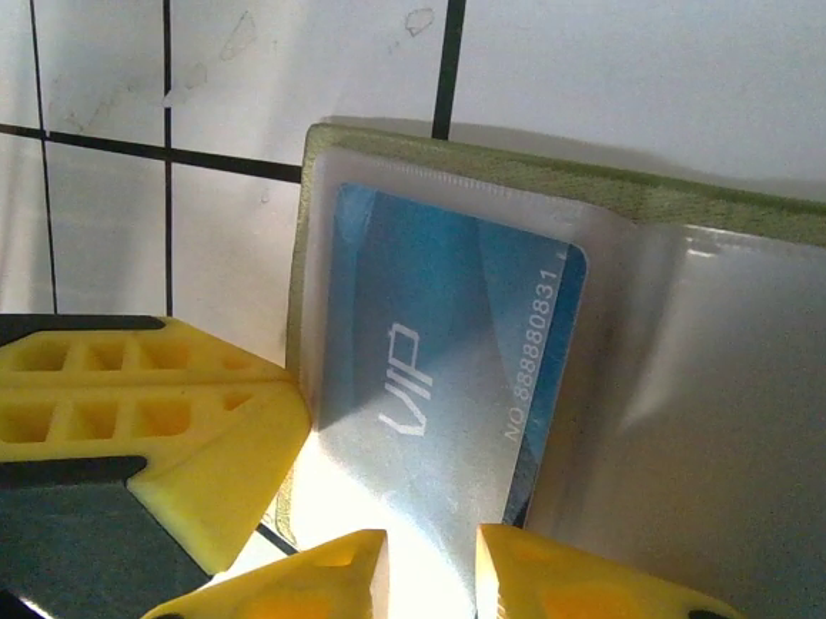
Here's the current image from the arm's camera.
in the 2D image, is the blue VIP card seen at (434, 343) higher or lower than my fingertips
higher
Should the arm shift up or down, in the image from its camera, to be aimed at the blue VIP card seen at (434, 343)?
up
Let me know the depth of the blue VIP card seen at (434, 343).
98 millimeters
